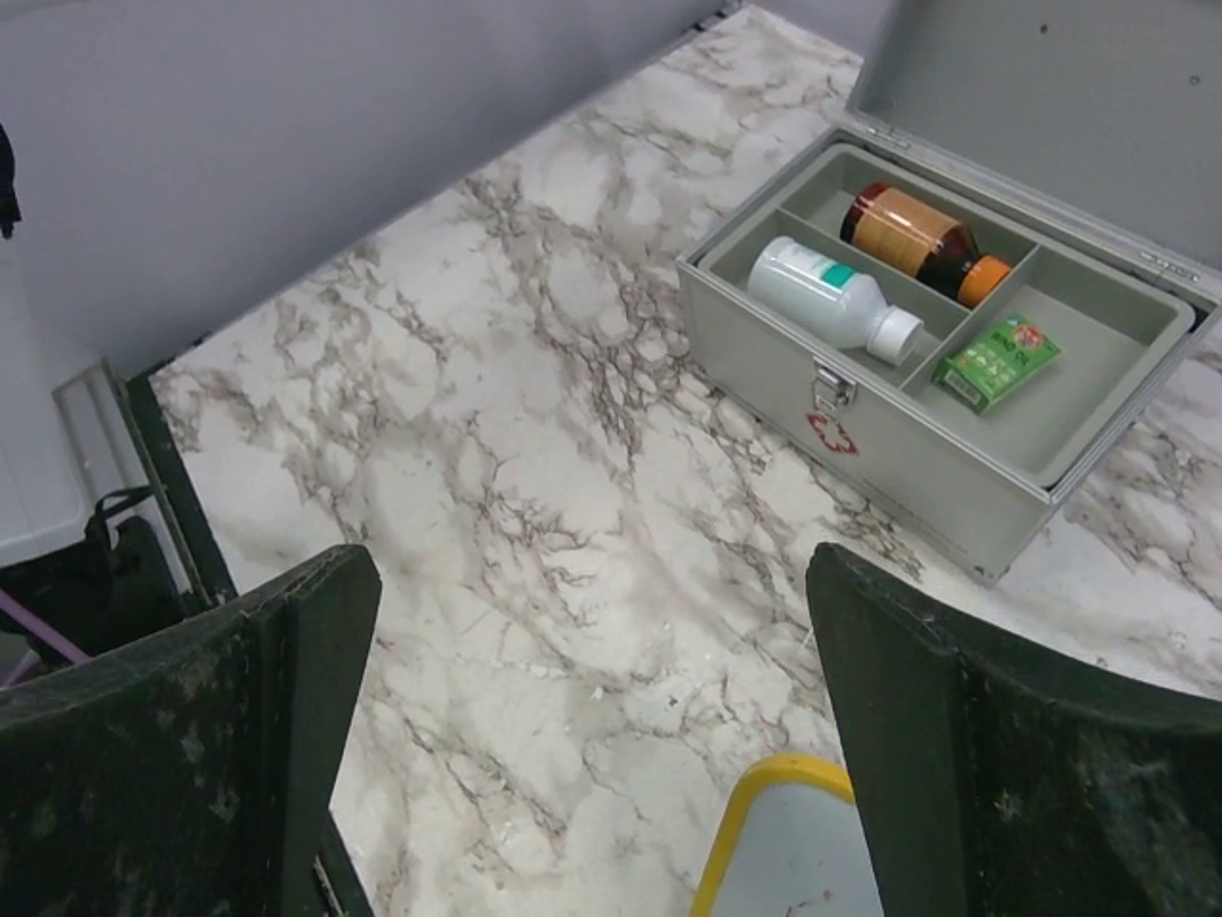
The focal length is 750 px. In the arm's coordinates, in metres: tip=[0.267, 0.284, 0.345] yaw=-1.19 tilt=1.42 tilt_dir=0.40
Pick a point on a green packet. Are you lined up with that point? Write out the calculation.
Green packet: pixel (1012, 352)
Going straight down, the gripper lands at: (704, 794)
Offset right in the picture ≈ 0.193 m
Offset up in the picture ≈ 0.204 m
Picture right, in the arm's axes = (cos(yaw), sin(yaw)) = (cos(-1.19), sin(-1.19)) = (0.372, -0.928)
Picture up, in the arm's axes = (-sin(yaw), cos(yaw)) = (0.928, 0.372)
Move = offset right · picture right + offset up · picture up = 0.193 · (0.372, -0.928) + 0.204 · (0.928, 0.372) = (0.261, -0.103) m
Target = tip + move = (0.267, 0.284) + (0.261, -0.103) = (0.528, 0.181) m
Distance to move = √(0.261² + (-0.103)²) = 0.281 m
Lined up (within 0.02 m)? 0.281 ≥ 0.02, so no
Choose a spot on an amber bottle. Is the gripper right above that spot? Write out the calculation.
Amber bottle: pixel (888, 224)
Going straight down, the gripper lands at: (704, 794)
Offset right in the picture ≈ 0.140 m
Offset up in the picture ≈ 0.291 m
Picture right, in the arm's axes = (cos(yaw), sin(yaw)) = (cos(-1.19), sin(-1.19)) = (0.372, -0.928)
Picture up, in the arm's axes = (-sin(yaw), cos(yaw)) = (0.928, 0.372)
Move = offset right · picture right + offset up · picture up = 0.140 · (0.372, -0.928) + 0.291 · (0.928, 0.372) = (0.322, -0.022) m
Target = tip + move = (0.267, 0.284) + (0.322, -0.022) = (0.589, 0.262) m
Distance to move = √(0.322² + (-0.022)²) = 0.323 m
Lined up (within 0.02 m)? 0.323 ≥ 0.02, so no
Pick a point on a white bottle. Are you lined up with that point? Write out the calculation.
White bottle: pixel (816, 291)
Going straight down, the gripper lands at: (704, 794)
Offset right in the picture ≈ 0.091 m
Offset up in the picture ≈ 0.246 m
Picture right, in the arm's axes = (cos(yaw), sin(yaw)) = (cos(-1.19), sin(-1.19)) = (0.372, -0.928)
Picture up, in the arm's axes = (-sin(yaw), cos(yaw)) = (0.928, 0.372)
Move = offset right · picture right + offset up · picture up = 0.091 · (0.372, -0.928) + 0.246 · (0.928, 0.372) = (0.262, 0.007) m
Target = tip + move = (0.267, 0.284) + (0.262, 0.007) = (0.529, 0.291) m
Distance to move = √(0.262² + 0.007²) = 0.262 m
Lined up (within 0.02 m)? 0.262 ≥ 0.02, so no
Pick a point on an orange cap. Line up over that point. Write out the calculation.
Orange cap: pixel (990, 268)
Going straight down, the gripper lands at: (704, 794)
Offset right in the picture ≈ 0.189 m
Offset up in the picture ≈ 0.251 m
Picture right, in the arm's axes = (cos(yaw), sin(yaw)) = (cos(-1.19), sin(-1.19)) = (0.372, -0.928)
Picture up, in the arm's axes = (-sin(yaw), cos(yaw)) = (0.928, 0.372)
Move = offset right · picture right + offset up · picture up = 0.189 · (0.372, -0.928) + 0.251 · (0.928, 0.372) = (0.303, -0.082) m
Target = tip + move = (0.267, 0.284) + (0.303, -0.082) = (0.570, 0.202) m
Distance to move = √(0.303² + (-0.082)²) = 0.314 m
Lined up already (within 0.02 m)? 0.314 ≥ 0.02, so no
